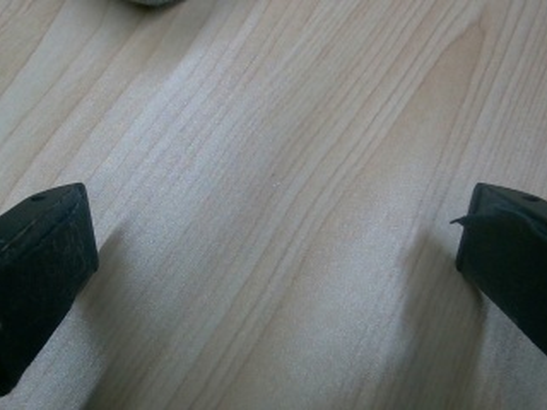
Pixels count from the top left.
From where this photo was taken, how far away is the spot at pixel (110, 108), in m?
about 0.110 m

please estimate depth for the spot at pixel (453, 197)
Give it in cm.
about 10.6 cm

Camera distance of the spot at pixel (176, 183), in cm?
about 10.2 cm

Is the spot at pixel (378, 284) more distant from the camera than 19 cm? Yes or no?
no

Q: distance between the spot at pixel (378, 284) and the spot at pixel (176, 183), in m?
about 0.060 m

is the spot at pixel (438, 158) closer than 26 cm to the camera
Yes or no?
yes

